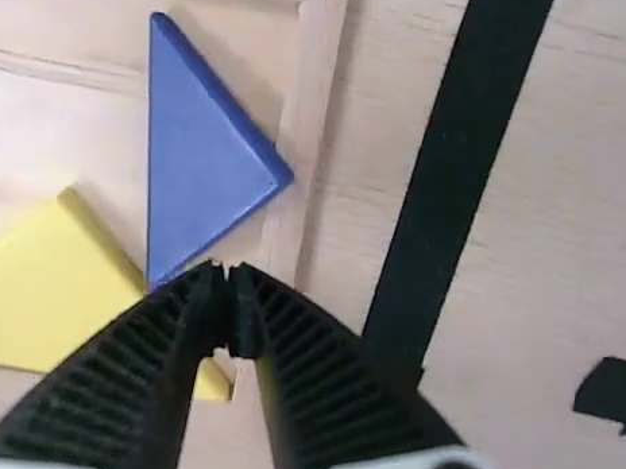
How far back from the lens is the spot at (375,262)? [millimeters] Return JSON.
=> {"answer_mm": 161}
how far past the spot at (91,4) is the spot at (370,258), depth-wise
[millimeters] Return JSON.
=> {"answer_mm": 26}
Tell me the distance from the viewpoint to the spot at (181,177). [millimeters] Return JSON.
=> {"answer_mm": 141}
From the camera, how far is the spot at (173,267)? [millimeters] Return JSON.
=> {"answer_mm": 150}
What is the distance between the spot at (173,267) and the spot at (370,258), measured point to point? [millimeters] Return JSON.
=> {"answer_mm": 50}
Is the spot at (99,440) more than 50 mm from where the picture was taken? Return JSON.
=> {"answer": true}
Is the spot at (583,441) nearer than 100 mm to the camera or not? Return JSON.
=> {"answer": false}
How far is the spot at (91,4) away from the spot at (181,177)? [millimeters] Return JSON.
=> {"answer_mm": 44}
